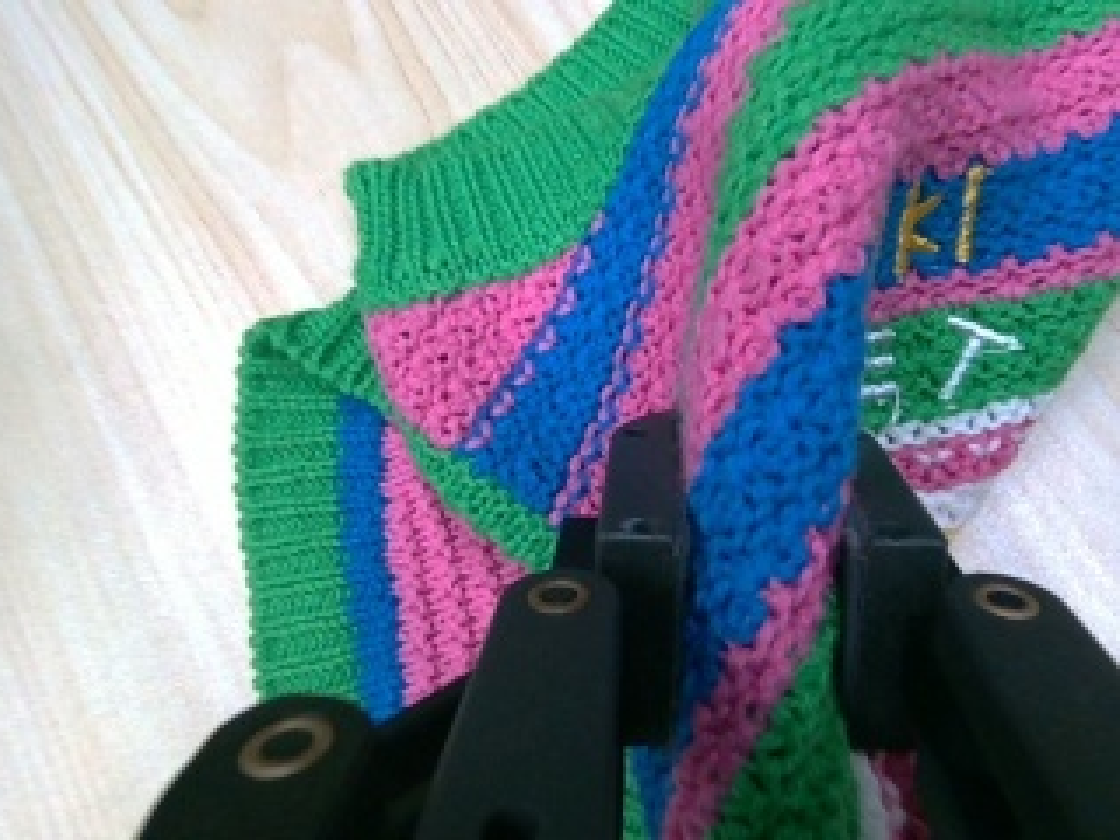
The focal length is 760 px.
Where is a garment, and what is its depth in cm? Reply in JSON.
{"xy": [792, 222], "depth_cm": 7.6}
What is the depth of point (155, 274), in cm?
14.3
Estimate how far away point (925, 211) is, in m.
0.10
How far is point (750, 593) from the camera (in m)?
0.07
